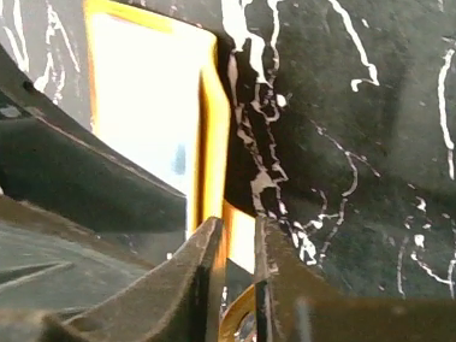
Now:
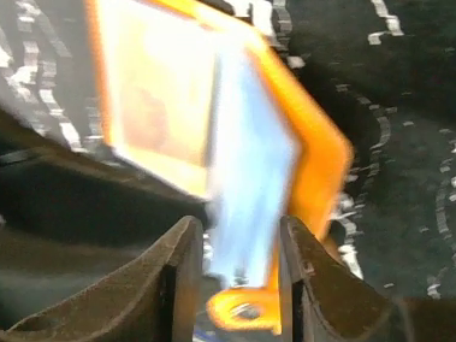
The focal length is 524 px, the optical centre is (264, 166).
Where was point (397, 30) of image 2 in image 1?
[375, 79]
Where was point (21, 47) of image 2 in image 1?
[42, 58]
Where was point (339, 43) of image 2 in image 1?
[323, 87]
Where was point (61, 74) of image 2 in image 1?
[69, 87]
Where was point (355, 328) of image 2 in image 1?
on the gripper
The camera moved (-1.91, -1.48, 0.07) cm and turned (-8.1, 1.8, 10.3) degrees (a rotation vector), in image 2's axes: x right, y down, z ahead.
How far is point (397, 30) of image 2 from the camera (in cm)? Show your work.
Match in image 1: (375, 79)
Lens distortion: small
Without the rotation = (375, 79) rotated by (8.1, -1.8, -10.3) degrees = (337, -16)
Shift in x = 337 - 397 = -60 px
Pixels from centre = 337 - 264 = 73 px
Depth = (focal length * move right - pixels from centre * move ahead) / shift = (524 * (-1.91) - 73 * 0.07) / (-60) = (-1000.84 - 5.11) / (-60) = -1005.95 / (-60) = 16.8 cm
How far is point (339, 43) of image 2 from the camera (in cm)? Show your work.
Match in image 1: (323, 87)
Lens distortion: small
Without the rotation = (323, 87) rotated by (8.1, -1.8, -10.3) degrees = (286, 2)
Shift in x = 286 - 339 = -53 px
Pixels from centre = 286 - 264 = 22 px
Depth = (focal length * move right - pixels from centre * move ahead) / shift = (524 * (-1.91) - 22 * 0.07) / (-53) = (-1000.84 - 1.54) / (-53) = -1002.38 / (-53) = 18.9 cm
